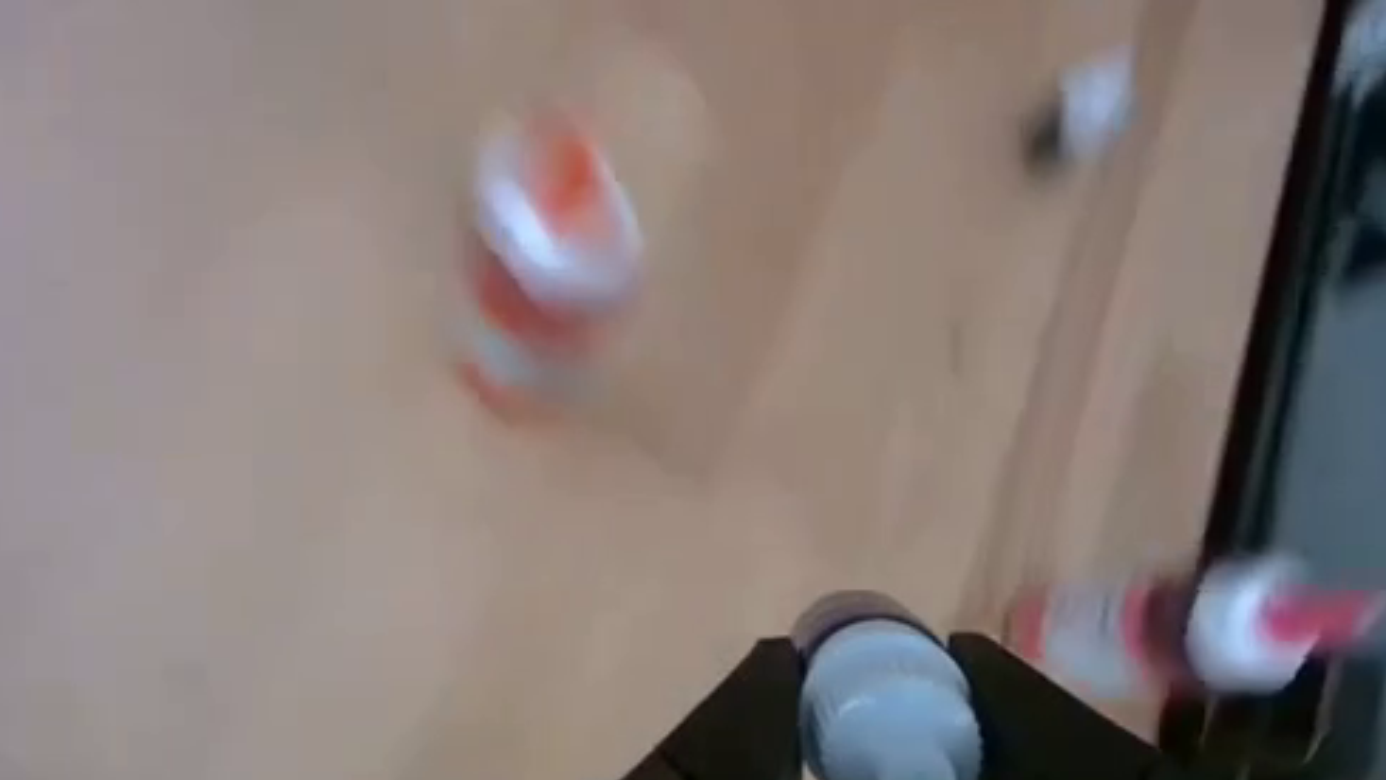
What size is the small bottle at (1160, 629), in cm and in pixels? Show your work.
Real size ≈ 11.2 cm
Edge pixels: (1004, 635), (1372, 621)
Size in pixels = sqrt((1372 - 1004)^2 + (635 - 621)^2) = 368 px
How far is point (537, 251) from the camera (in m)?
0.177
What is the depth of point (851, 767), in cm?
8.3
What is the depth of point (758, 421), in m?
0.297
